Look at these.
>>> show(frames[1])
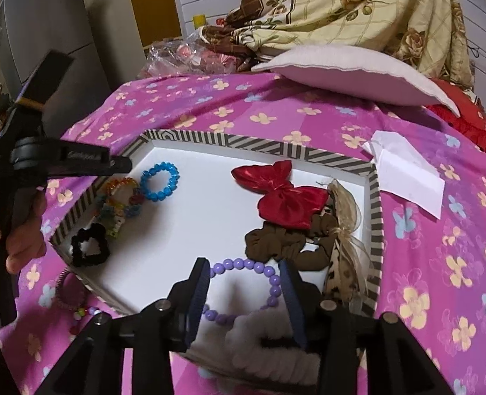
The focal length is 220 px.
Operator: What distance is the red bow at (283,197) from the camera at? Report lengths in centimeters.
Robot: 19.4 cm.
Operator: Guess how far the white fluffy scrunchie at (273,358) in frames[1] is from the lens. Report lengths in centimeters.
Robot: 9.4 cm.
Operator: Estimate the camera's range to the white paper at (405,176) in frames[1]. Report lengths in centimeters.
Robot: 21.1 cm.
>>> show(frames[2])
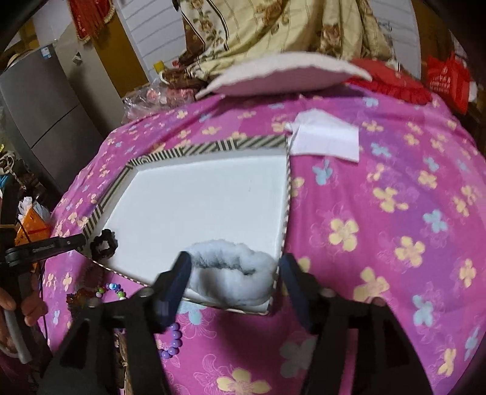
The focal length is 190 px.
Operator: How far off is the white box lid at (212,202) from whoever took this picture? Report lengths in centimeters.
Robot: 25.1 cm.
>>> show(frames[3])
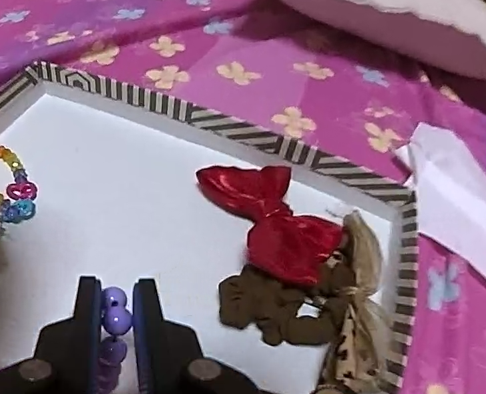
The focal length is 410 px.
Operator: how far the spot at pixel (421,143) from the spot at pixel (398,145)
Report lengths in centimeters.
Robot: 2.5 cm.
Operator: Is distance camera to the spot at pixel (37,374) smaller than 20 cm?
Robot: Yes.
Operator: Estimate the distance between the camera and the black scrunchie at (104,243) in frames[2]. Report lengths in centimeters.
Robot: 26.6 cm.
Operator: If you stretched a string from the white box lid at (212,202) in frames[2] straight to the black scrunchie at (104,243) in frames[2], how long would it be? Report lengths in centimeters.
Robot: 21.1 cm.
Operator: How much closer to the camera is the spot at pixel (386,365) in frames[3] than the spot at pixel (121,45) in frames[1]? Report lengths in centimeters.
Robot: 87.5 cm.
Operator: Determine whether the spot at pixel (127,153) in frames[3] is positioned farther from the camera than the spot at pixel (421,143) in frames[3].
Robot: No.
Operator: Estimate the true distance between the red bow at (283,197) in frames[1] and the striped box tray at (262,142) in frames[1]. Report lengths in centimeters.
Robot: 8.7 cm.
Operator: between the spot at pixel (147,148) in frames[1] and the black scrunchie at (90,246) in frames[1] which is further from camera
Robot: The spot at pixel (147,148) in frames[1].
